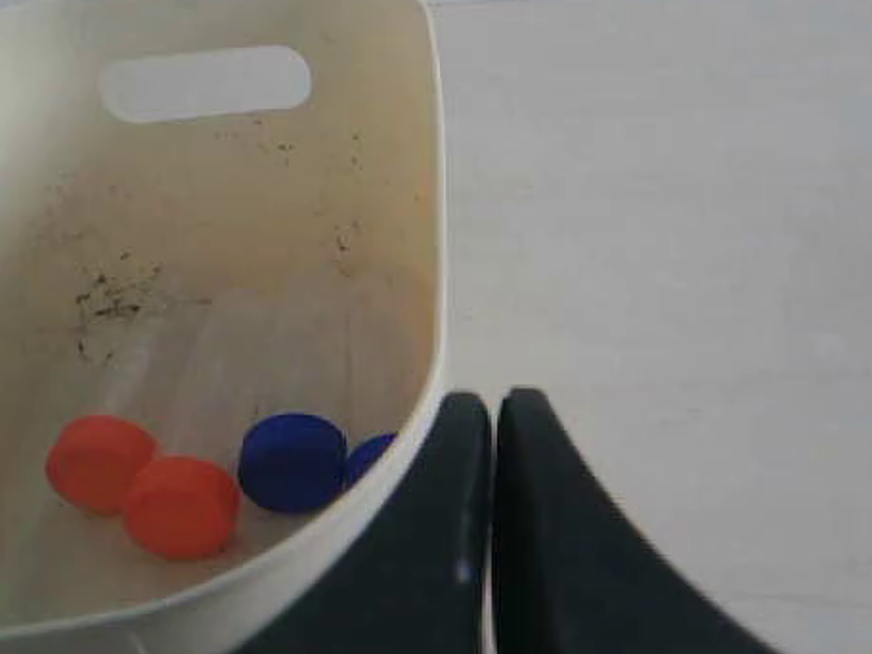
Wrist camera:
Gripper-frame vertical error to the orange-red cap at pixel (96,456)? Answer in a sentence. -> Shift 4.3 in down.
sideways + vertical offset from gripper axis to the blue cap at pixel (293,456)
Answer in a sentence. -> It's 2.5 in to the left and 4.2 in down in the gripper's frame.
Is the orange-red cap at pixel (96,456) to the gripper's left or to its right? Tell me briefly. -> Left for the orange-red cap at pixel (96,456).
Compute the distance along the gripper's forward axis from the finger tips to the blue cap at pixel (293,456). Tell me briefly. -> Approximately 6.0 in.
